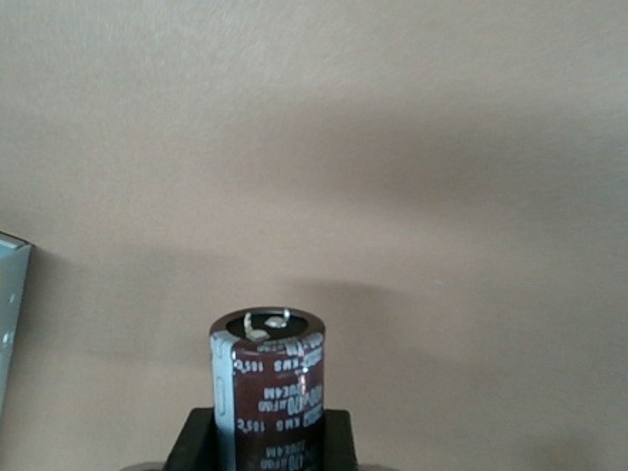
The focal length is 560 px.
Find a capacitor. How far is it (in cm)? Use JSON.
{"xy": [267, 348], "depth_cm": 13.5}
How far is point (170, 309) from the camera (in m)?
0.212
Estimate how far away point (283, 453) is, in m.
0.140
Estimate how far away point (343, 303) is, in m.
0.204
